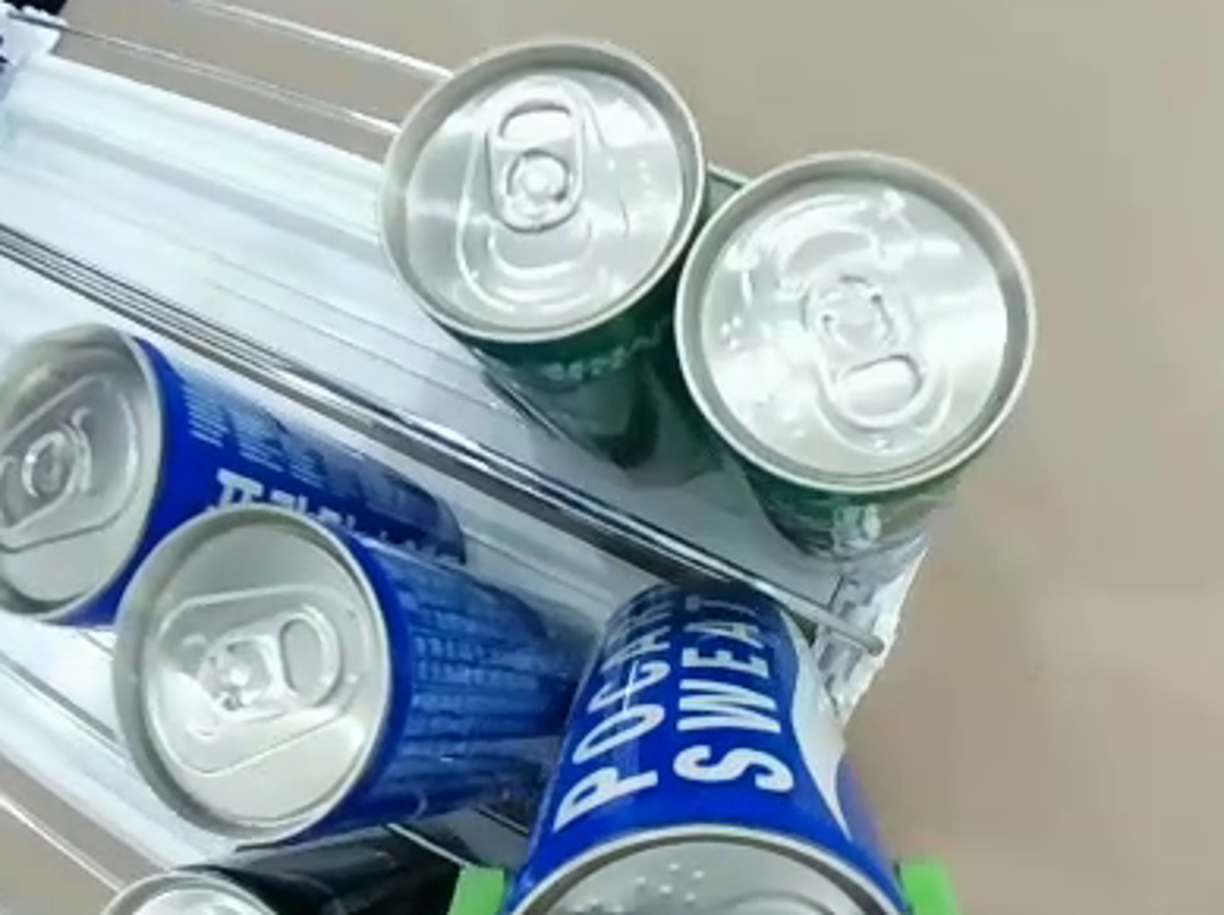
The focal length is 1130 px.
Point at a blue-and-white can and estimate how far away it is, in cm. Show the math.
Location: (316, 683)
Endpoints: (286, 836), (383, 547)
Size in the image = √((383 - 286)² + (836 - 547)²) = 305 px
True size ≈ 4.6 cm
Distance = focal length × true size / size in the image = 1130 × 4.6 / 305 = 17.0 cm
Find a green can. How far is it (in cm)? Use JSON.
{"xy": [549, 174], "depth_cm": 16.8}
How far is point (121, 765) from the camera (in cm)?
30.6
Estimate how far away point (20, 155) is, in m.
0.334
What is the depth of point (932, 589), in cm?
29.7
